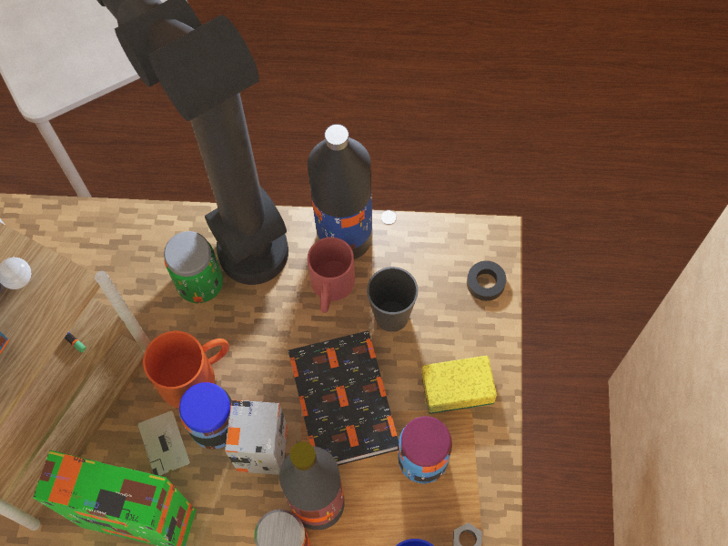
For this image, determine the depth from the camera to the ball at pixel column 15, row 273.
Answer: ~1.25 metres.
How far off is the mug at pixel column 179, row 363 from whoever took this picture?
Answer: ~1.54 metres.
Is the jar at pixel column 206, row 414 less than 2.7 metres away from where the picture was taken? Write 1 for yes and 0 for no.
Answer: 1
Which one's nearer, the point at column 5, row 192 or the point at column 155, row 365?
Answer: The point at column 155, row 365.
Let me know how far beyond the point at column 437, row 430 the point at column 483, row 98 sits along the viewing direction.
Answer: ~1.35 metres.
